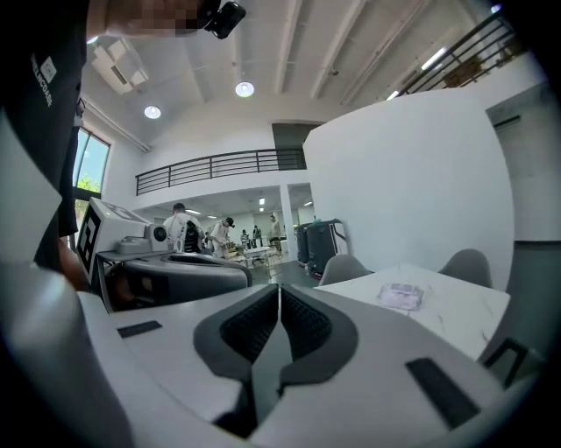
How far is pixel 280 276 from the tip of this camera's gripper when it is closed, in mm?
3078

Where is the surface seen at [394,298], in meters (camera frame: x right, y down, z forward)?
(0.435, 0.298, 0.366)

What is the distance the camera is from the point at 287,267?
358.5 centimetres

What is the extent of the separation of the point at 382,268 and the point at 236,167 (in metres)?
4.44

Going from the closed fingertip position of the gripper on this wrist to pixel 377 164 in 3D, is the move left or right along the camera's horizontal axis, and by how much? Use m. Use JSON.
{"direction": "right", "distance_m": 1.368}

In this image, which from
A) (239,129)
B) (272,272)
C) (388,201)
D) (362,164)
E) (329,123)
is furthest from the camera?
(239,129)

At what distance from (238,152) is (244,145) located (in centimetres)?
32.3

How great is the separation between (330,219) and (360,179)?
1.33 m

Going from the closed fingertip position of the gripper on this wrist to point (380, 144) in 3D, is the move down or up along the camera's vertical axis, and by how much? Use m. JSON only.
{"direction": "up", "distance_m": 1.083}

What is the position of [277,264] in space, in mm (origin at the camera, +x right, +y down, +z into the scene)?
(-108, 1362, 3982)

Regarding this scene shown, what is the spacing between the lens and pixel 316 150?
10.546 ft

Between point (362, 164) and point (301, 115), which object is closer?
point (362, 164)

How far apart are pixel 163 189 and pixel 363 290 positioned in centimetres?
517.1

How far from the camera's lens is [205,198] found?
384.6cm

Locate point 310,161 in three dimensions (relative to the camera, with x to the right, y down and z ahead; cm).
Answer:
(89.9, -180.2, 373.2)

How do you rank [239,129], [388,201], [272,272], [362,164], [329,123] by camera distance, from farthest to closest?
1. [239,129]
2. [272,272]
3. [329,123]
4. [362,164]
5. [388,201]

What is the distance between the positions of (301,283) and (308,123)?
210.95 inches

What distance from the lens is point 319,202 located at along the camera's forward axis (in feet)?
11.79

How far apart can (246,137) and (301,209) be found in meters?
3.61

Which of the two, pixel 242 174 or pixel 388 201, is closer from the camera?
pixel 388 201

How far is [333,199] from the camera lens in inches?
113.03

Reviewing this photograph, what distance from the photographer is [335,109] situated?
168.48 inches

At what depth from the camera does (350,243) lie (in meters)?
2.46

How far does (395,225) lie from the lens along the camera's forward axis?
55.77 inches

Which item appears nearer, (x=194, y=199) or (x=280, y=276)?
(x=280, y=276)

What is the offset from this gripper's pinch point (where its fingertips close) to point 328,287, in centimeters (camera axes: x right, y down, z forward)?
(27.2, 32.1, 56.5)

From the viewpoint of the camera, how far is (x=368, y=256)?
1.98m
